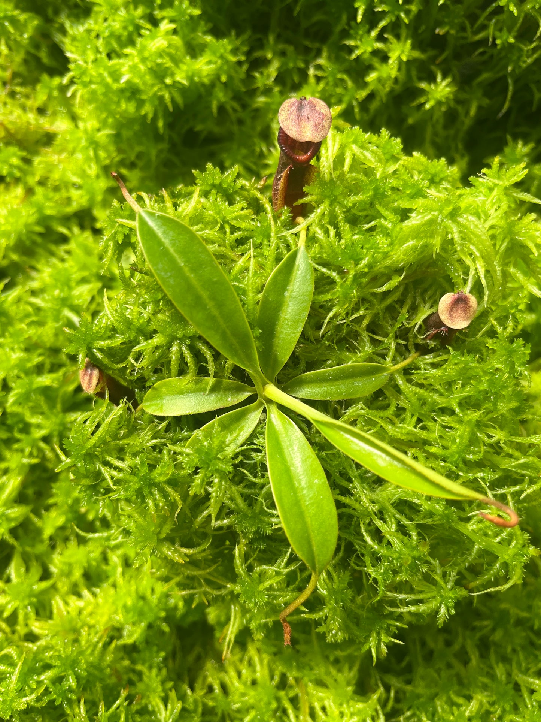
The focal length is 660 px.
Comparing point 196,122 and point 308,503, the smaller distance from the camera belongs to point 308,503.
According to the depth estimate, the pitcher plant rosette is 13.4 cm from the camera.
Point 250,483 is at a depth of 13.7 cm.
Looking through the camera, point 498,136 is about 17.7 cm away.
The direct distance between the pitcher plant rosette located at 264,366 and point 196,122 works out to 7.3 cm.
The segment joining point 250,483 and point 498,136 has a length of 11.4 cm.
